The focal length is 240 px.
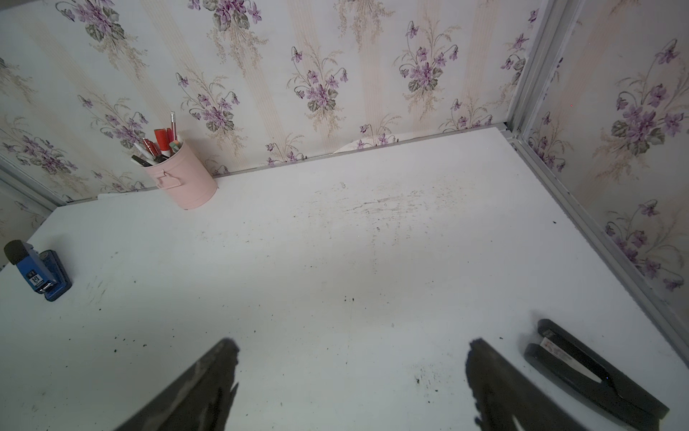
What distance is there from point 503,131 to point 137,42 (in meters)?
0.74

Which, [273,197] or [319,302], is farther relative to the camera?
[273,197]

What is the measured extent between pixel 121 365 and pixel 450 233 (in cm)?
53.1

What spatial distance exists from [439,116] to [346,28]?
10.59 inches

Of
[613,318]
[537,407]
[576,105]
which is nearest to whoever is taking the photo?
[537,407]

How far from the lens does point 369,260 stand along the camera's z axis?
39.1 cm

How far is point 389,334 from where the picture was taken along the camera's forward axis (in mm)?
321

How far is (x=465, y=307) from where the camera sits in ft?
1.07

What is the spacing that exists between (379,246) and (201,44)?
464 millimetres

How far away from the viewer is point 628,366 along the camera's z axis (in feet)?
0.87

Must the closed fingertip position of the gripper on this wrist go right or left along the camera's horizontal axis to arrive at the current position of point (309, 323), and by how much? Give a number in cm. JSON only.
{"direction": "left", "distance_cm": 5.3}

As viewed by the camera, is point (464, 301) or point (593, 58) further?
point (593, 58)

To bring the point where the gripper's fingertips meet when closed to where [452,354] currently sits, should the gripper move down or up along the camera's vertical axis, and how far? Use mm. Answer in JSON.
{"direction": "down", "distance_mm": 109}

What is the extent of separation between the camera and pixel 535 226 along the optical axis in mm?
383

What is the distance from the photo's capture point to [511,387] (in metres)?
0.07

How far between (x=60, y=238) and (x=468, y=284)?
0.84 meters

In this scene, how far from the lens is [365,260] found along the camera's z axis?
392 mm

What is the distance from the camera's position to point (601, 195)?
40.7 cm

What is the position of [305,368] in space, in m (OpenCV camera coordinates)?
(-0.053, 0.186, 0.311)

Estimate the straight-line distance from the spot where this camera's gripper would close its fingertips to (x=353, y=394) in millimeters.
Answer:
243

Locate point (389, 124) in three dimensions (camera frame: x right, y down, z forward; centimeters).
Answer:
(10.2, -19.6, 56.9)

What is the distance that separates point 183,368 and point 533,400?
1.363ft

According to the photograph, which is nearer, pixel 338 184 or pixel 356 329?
pixel 356 329

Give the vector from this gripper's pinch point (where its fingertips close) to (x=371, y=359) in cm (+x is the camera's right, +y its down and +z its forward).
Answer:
(3.0, 12.0, 21.1)

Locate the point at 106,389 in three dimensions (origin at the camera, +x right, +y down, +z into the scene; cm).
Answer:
(-33.4, 22.7, 33.5)

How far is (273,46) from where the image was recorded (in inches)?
17.63

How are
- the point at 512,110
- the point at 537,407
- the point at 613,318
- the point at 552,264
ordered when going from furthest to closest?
the point at 512,110 > the point at 552,264 > the point at 613,318 > the point at 537,407
